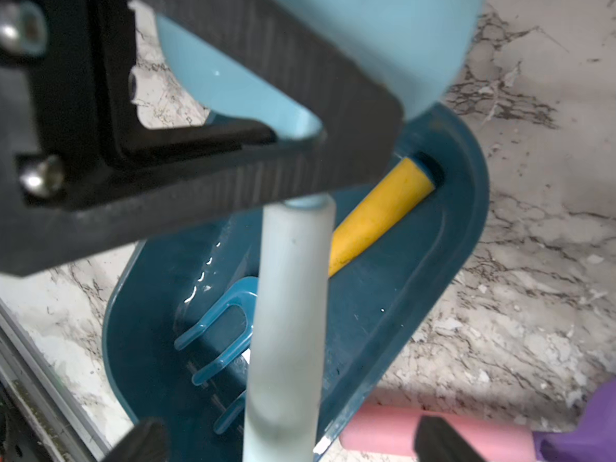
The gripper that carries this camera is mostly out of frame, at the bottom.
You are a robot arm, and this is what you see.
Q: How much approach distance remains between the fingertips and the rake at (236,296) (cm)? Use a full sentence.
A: The along-axis distance from the fingertips to the rake at (236,296) works out to 15.6 cm.
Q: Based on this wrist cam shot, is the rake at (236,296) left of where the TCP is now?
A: Yes
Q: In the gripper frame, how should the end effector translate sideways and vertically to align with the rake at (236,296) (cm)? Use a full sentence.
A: To center the rake at (236,296) on the tool axis, the gripper moves 3.9 cm to the left and 6.2 cm down.
